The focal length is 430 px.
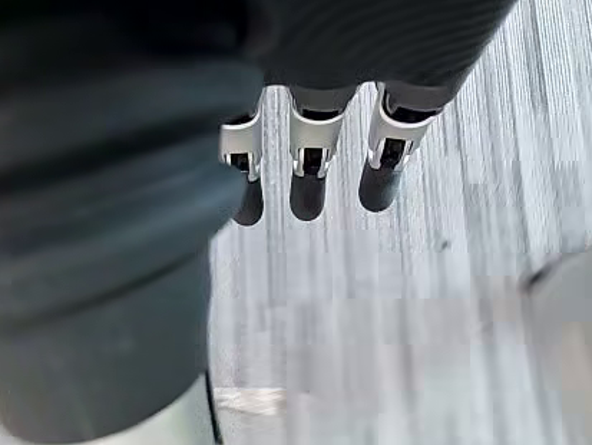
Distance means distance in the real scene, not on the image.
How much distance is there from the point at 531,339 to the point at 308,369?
0.892ft

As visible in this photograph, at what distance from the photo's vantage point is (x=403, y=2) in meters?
0.072

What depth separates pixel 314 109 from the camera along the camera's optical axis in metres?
0.135

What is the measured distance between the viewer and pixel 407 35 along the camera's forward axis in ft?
0.268

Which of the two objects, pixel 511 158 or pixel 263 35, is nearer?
pixel 263 35

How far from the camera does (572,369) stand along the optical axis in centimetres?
47.3

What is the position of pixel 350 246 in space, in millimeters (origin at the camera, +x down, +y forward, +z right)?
(33, 589, 73)

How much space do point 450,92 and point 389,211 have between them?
18.37 inches

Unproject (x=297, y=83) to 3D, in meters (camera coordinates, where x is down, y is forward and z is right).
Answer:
(-0.029, 0.092, 0.000)

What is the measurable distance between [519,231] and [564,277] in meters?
0.067

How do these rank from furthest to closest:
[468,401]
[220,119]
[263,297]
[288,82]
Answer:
[263,297]
[468,401]
[288,82]
[220,119]

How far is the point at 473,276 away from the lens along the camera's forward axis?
52.7cm

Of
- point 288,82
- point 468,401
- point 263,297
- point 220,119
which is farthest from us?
point 263,297

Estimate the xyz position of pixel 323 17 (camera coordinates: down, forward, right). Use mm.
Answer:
(-33, 73, 4)

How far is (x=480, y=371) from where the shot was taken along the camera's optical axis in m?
0.508

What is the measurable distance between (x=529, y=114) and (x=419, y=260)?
213 mm

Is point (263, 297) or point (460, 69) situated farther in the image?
point (263, 297)

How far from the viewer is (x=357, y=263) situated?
0.582 meters

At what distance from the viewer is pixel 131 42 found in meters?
0.048

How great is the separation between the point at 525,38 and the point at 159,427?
24.31 inches

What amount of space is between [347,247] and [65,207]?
1.806ft

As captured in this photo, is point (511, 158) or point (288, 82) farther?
point (511, 158)

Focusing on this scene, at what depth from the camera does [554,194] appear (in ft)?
1.667
